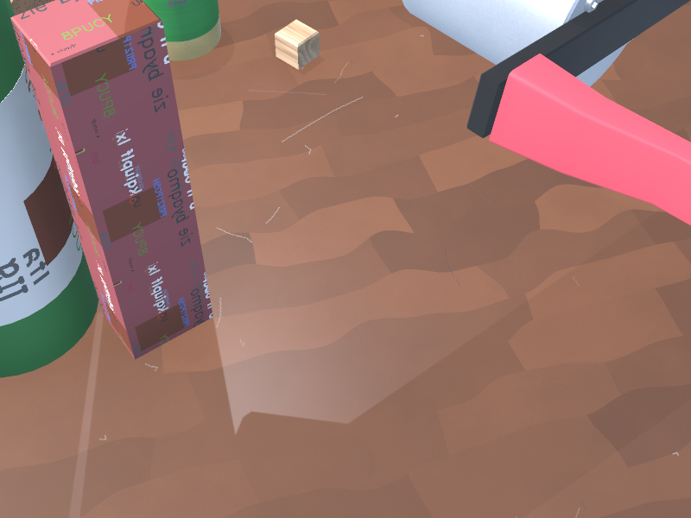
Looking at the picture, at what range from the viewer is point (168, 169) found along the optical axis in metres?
0.419

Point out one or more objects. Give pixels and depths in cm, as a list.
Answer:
- box (120, 161): 39.9 cm

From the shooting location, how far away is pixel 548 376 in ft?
1.596

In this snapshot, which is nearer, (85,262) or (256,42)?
(85,262)

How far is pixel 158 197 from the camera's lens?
426 millimetres

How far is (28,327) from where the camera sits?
0.465 metres

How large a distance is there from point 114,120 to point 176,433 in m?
0.158

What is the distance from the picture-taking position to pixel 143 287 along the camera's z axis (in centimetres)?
45.9

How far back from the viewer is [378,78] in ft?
2.054

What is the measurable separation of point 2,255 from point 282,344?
0.143 metres

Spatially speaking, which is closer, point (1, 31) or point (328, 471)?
point (1, 31)

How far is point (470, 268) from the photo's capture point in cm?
53.0

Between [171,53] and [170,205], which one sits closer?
[170,205]

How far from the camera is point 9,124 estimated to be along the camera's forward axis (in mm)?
391

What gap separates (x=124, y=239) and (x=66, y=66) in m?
0.097

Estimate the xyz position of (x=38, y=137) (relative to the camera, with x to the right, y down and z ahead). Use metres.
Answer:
(-0.127, -0.050, 0.415)

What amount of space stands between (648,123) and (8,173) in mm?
267

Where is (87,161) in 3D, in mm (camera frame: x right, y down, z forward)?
(-100, -38, 389)
